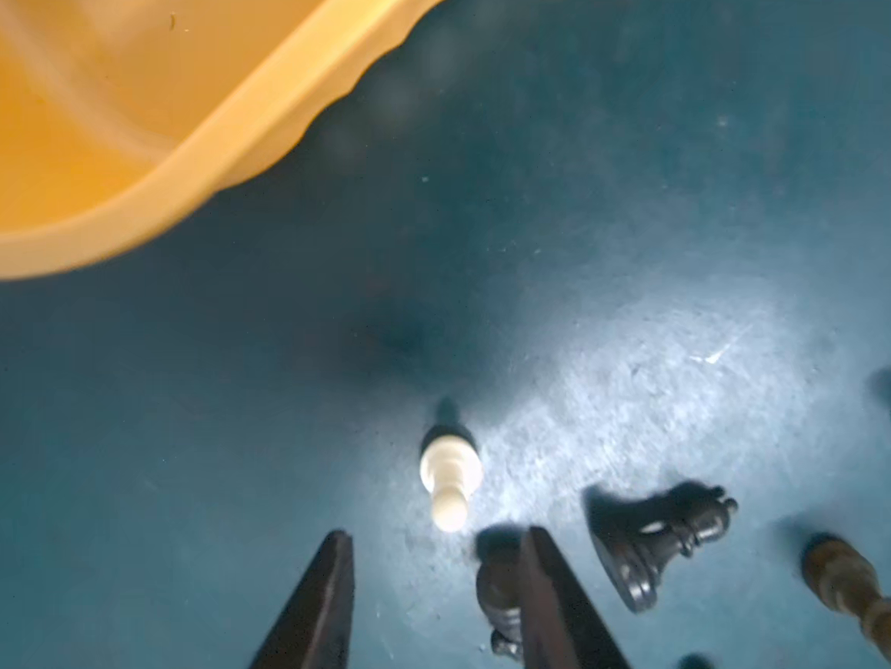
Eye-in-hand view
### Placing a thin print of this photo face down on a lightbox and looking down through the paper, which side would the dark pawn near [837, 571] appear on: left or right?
Left.

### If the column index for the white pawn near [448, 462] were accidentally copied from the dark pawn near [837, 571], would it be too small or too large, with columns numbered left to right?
Too large.

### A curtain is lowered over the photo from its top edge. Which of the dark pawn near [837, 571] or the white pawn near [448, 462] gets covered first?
The white pawn.

